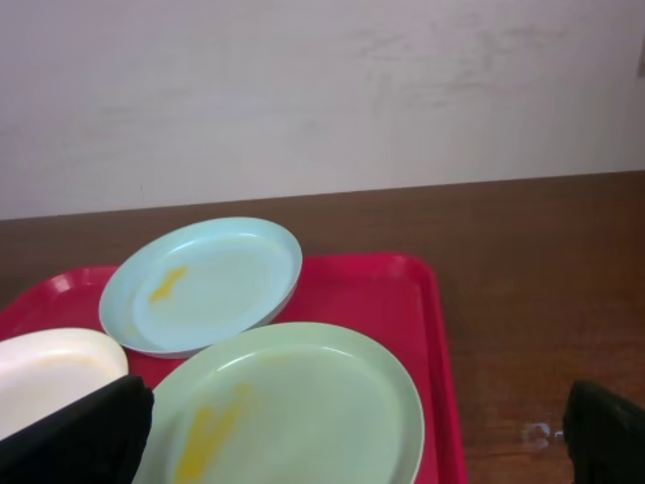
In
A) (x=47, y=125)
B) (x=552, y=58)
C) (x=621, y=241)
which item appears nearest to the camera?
(x=621, y=241)

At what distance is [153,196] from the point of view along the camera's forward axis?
0.667 metres

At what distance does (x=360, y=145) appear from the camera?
23.44 inches

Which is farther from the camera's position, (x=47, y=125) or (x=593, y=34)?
(x=47, y=125)

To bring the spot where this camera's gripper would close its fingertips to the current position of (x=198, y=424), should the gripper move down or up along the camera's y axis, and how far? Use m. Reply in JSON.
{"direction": "down", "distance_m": 0.087}

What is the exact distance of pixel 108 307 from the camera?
1.331ft

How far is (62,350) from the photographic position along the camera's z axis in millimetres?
376

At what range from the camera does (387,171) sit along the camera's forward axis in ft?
1.999

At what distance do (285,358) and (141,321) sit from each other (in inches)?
5.84

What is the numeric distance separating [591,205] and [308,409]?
0.427m

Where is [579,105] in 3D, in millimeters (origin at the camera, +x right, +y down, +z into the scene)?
(335, -177, 539)

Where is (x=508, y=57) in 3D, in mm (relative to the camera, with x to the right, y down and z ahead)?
(231, -229, 520)

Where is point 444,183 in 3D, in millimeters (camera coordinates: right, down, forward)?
(174, -83, 610)

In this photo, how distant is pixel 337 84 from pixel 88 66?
32.4 cm

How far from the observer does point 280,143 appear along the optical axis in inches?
23.82

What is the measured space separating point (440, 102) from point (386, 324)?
0.329m

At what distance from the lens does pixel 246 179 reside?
638 mm

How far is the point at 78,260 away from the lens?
0.554 meters

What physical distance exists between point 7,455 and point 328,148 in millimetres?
564

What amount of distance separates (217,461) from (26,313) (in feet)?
0.967

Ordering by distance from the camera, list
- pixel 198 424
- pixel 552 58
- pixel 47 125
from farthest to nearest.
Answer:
pixel 47 125 → pixel 552 58 → pixel 198 424

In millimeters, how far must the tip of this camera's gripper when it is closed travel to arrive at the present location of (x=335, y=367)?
236

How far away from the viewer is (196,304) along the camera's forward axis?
1.362 feet

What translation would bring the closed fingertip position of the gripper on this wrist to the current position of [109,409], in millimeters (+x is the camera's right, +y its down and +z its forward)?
(-46, -3, -11)

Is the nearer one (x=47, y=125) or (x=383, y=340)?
(x=383, y=340)

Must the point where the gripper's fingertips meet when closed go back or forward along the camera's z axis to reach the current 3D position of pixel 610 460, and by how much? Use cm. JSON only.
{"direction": "back", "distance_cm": 2.0}

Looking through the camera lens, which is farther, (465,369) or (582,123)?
(582,123)
